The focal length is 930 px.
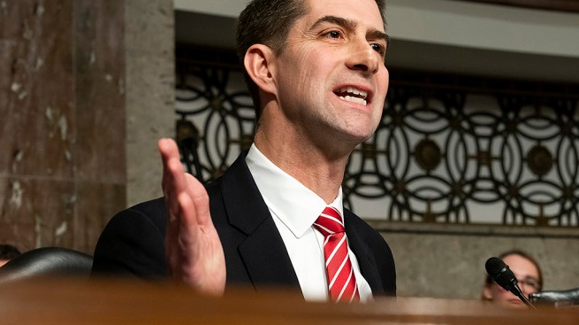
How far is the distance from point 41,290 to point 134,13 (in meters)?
4.34

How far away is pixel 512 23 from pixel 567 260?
1.73 meters

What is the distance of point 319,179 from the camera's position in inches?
82.1

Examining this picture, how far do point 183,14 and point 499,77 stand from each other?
2569mm

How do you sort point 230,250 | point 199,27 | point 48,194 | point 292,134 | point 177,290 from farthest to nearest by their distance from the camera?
point 199,27 → point 48,194 → point 292,134 → point 230,250 → point 177,290

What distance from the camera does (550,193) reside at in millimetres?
6653

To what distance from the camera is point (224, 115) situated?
5990 mm

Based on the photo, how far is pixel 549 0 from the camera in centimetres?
591

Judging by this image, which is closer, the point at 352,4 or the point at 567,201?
the point at 352,4

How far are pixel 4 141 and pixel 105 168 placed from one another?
444mm

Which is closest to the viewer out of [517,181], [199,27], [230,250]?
[230,250]

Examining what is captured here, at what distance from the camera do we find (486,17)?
5.90 m

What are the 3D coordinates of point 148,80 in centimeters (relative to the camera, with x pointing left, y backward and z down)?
(67, -450, -39)

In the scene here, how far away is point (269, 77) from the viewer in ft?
7.36

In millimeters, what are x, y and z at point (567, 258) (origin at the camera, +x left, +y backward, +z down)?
(-1935, -6439, 666)

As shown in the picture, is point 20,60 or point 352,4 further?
point 20,60

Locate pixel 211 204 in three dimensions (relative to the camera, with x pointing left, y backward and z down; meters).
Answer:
(0.16, -1.93, 0.09)

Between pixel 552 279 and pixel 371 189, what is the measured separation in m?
1.41

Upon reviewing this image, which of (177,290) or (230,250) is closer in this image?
(177,290)

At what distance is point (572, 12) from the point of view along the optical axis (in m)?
6.01

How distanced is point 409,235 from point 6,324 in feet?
19.5

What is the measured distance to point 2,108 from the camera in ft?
12.8

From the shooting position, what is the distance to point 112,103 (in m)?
4.23
